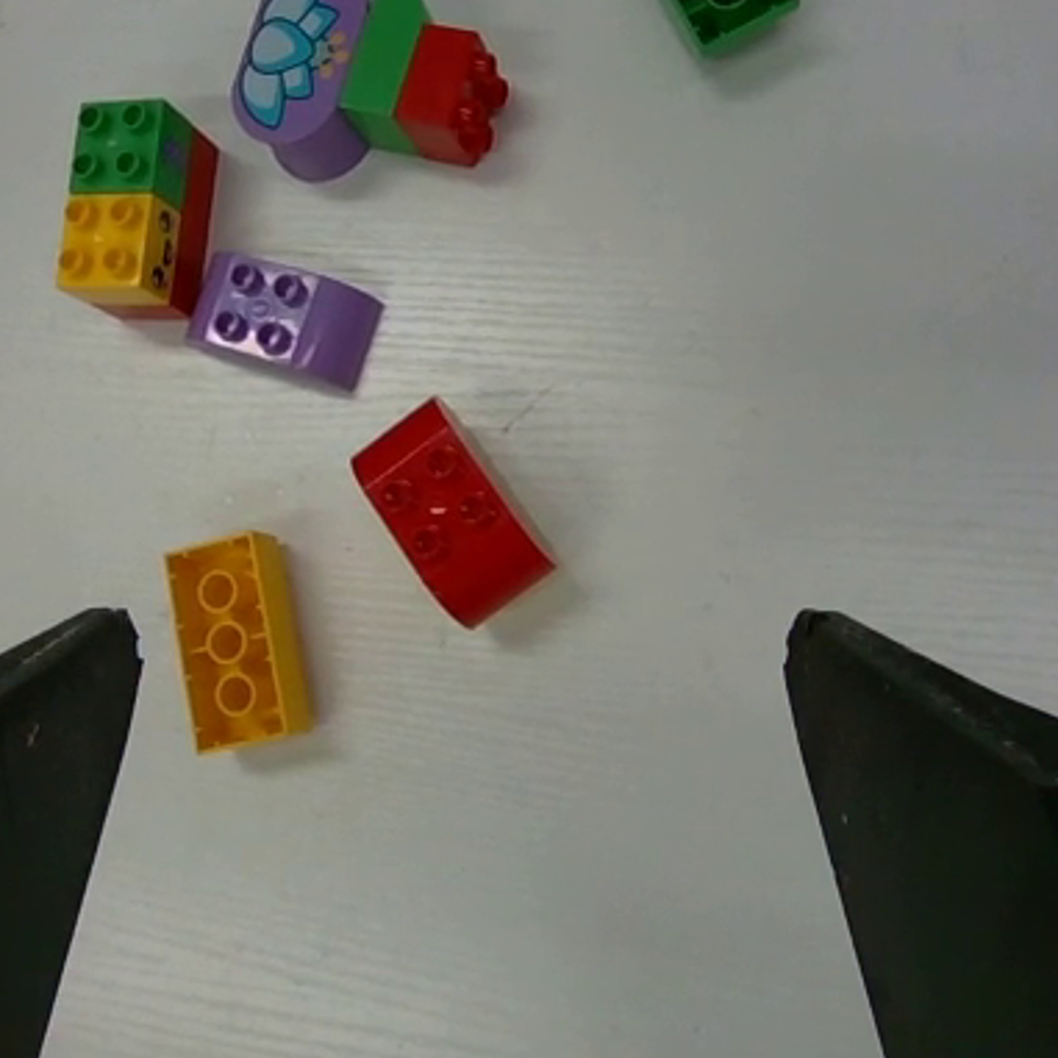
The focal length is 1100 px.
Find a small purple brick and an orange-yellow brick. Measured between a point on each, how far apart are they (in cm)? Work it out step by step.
Small purple brick: at (270, 312), depth ≈ 34.8 cm
Orange-yellow brick: at (226, 584), depth ≈ 34.5 cm
Gap in the image plane ≈ 8.7 cm
Depth gap = 34.8 - 34.5 = 0.3 cm
Straight-line distance = √(gap in the image plane² + depth gap²) = √(8.7² + 0.3²) = 8.7 cm
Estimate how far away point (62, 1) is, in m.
0.41
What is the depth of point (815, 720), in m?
0.14
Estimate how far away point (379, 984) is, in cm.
32.8
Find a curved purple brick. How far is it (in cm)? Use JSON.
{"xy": [306, 29], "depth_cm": 34.4}
